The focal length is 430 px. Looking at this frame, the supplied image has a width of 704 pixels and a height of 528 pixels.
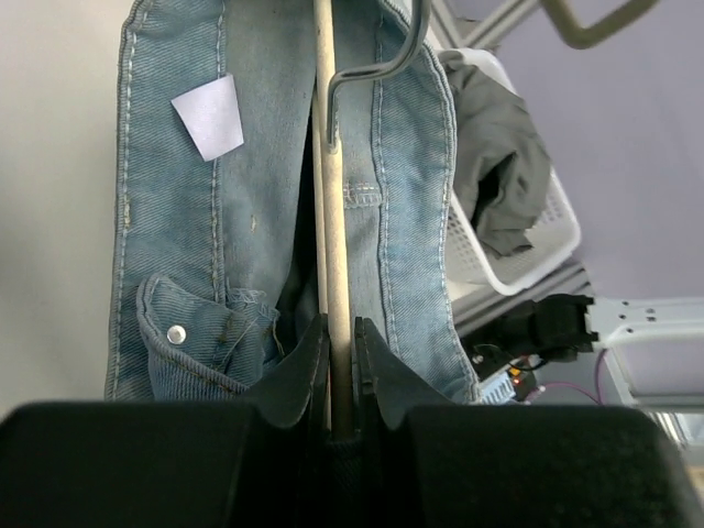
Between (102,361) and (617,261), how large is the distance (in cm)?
85.1

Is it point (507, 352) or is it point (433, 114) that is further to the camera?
point (507, 352)

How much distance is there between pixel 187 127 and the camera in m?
0.168

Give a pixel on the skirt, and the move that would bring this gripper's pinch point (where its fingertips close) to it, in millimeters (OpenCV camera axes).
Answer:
(501, 165), offset (192, -152, 403)

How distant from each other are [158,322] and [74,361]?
29.0cm

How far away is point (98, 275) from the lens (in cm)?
40.1

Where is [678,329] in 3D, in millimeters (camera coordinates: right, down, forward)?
(376, 71, 491)

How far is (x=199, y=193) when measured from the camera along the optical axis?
17.5 centimetres

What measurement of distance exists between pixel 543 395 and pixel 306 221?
65.7 centimetres

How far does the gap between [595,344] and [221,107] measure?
54.2cm

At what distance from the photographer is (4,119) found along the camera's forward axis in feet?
1.287

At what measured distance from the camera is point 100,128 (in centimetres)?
43.6

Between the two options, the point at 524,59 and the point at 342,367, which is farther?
the point at 524,59

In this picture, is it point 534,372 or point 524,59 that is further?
point 524,59

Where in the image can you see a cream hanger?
(331,198)

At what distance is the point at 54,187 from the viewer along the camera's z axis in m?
0.400

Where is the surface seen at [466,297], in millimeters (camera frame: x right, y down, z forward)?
(176, 46, 666)

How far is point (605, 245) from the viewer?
81.7 cm

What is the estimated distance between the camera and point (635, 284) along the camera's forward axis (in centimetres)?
80.0
